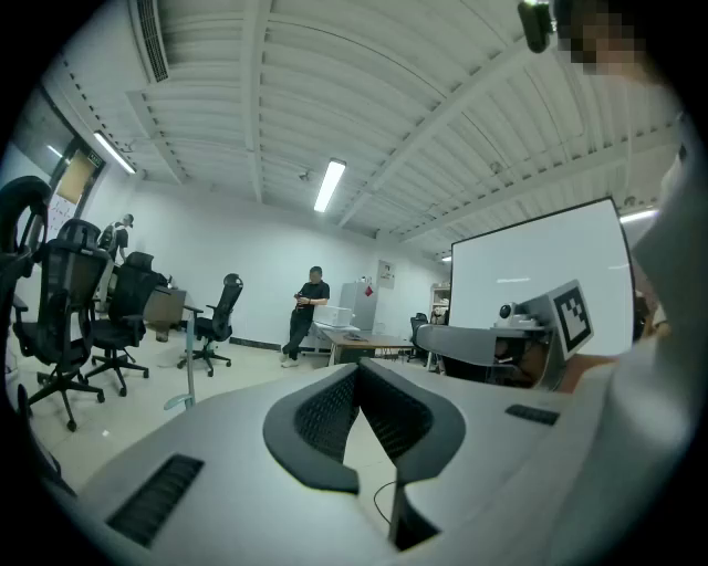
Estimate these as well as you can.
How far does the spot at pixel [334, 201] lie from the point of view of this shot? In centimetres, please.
285.6

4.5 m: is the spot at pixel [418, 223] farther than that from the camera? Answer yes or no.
No

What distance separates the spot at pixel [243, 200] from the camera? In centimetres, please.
265.2

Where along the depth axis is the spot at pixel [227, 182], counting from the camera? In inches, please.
94.0

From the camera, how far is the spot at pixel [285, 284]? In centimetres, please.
287.5

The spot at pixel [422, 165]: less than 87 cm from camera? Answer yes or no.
No

